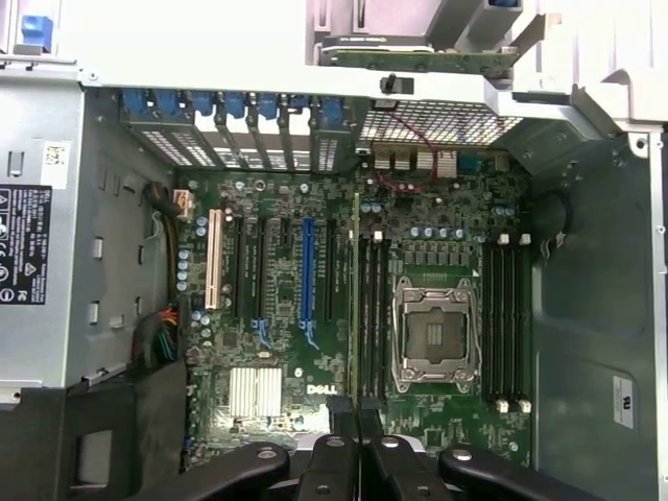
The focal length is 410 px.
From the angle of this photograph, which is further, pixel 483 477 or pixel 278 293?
pixel 278 293

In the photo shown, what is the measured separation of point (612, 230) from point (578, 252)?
4.6 cm

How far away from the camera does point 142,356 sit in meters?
0.290

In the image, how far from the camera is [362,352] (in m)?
0.366

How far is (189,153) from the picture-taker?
12.80 inches

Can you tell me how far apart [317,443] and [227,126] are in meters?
0.224

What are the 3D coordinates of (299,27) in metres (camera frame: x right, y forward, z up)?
(-0.034, 0.403, 0.225)

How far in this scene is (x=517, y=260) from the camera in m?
0.377

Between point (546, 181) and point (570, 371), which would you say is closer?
point (570, 371)

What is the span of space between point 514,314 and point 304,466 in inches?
12.94

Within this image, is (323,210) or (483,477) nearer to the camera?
(483,477)

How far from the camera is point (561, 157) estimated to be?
29.3 centimetres

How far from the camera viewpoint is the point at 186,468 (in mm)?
350

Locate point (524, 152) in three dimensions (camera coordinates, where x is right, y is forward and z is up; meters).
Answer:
(0.149, 0.318, 0.080)

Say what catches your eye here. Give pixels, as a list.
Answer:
- ram (356, 304)

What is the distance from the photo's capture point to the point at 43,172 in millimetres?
221

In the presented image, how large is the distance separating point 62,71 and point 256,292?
0.206 m

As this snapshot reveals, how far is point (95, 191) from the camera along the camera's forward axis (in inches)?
9.45
